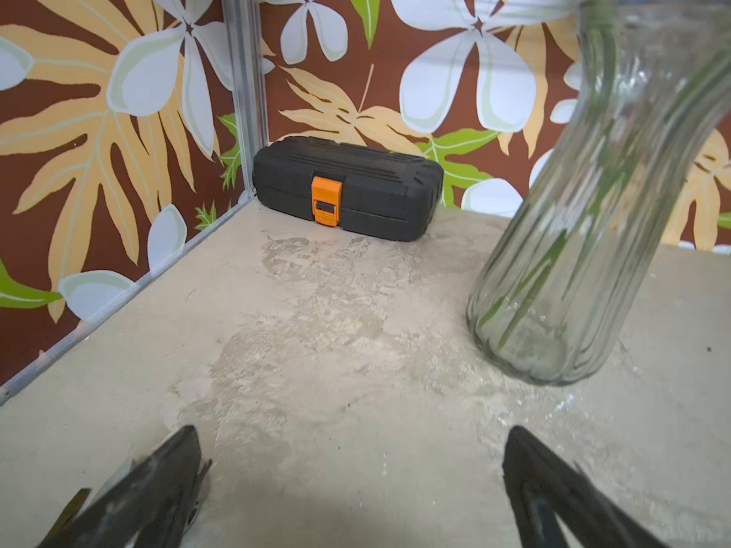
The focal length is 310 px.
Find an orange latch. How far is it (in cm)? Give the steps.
Position in the image: (325, 187)
Edges: (324, 224), (327, 179)
Size in the image = √((327 - 324)² + (224 - 179)²) = 45 px
Physical size ≈ 5.3 cm
Depth = focal length × physical size / size in the image = 310 × 5.3 / 45 = 36.5 cm
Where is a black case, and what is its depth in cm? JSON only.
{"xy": [392, 183], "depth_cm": 35.3}
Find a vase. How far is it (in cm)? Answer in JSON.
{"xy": [679, 58], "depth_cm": 12.4}
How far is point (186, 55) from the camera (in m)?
0.37
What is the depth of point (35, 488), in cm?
16.0
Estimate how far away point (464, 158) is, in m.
0.48
